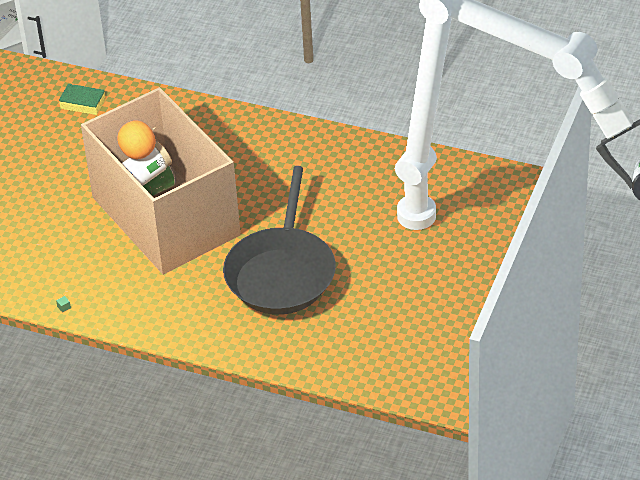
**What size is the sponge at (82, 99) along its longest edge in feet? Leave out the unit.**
0.3

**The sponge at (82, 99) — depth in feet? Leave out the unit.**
16.8

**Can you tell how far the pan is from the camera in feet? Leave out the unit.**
15.6

